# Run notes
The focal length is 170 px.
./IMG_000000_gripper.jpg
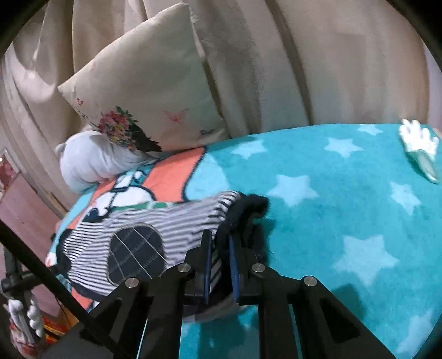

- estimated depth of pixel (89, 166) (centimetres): 38
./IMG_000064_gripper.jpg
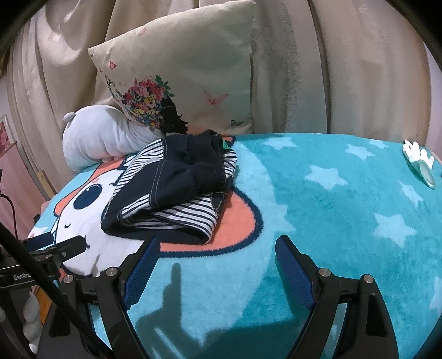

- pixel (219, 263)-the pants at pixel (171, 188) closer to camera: pixel (219, 263)
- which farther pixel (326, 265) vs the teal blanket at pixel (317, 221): teal blanket at pixel (317, 221)
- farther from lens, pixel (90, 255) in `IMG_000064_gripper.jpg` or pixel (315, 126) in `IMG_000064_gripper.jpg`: pixel (315, 126) in `IMG_000064_gripper.jpg`
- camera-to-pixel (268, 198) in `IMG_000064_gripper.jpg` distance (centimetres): 19
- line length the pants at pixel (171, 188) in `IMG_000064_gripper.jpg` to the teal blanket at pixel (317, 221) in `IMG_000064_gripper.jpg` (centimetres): 15
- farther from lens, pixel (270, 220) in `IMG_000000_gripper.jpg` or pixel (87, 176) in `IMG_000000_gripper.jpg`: pixel (87, 176) in `IMG_000000_gripper.jpg`
